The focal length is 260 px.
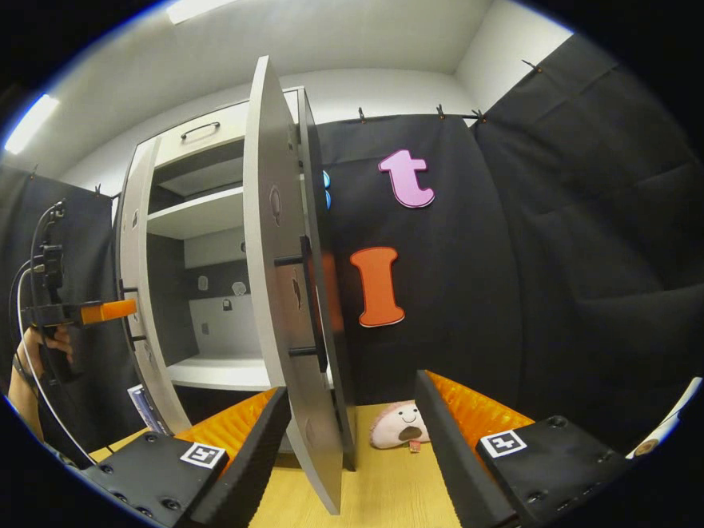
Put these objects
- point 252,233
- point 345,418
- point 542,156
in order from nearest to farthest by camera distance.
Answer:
point 252,233 → point 345,418 → point 542,156

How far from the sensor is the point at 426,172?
74.0 cm

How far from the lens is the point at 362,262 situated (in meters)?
0.742

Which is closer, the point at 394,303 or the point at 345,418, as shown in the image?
the point at 345,418

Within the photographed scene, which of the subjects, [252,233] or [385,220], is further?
[385,220]

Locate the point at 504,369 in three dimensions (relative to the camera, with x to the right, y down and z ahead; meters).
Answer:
(0.482, 0.365, 0.634)

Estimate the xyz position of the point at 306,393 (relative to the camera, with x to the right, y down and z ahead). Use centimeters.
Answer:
(-4.8, 15.4, 23.5)

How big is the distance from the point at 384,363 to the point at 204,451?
2.387ft

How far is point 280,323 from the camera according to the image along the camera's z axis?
0.203 m

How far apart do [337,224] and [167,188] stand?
0.517 m

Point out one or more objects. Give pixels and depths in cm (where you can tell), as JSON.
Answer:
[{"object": "light wooden floor", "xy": [383, 495]}, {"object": "small pink plush toy", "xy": [399, 426], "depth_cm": 49.3}]

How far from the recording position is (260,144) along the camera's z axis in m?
0.205

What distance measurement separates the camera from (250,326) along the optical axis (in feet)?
1.978

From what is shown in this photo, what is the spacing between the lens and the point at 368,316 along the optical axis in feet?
2.396

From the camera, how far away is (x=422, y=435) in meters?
0.483

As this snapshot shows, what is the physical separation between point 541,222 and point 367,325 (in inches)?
24.27

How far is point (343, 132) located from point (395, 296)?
0.658m

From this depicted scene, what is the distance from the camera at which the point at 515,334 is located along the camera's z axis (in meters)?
0.638
